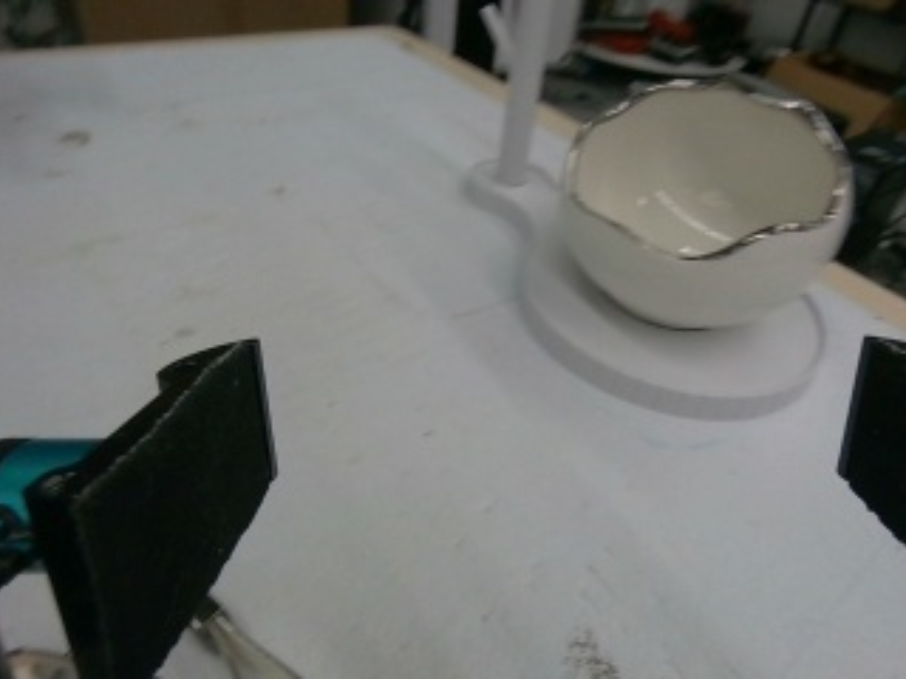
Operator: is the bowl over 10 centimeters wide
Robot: Yes.
